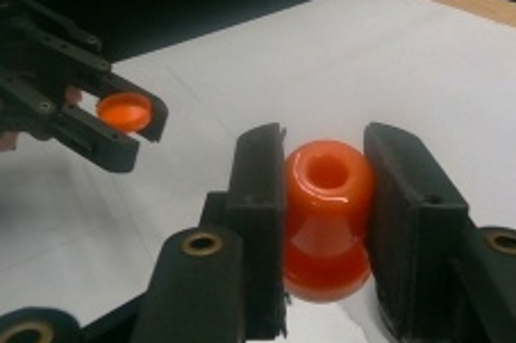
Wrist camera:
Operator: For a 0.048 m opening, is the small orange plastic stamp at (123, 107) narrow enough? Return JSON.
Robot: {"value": true}
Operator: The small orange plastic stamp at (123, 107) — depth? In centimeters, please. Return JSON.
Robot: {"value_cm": 25.0}
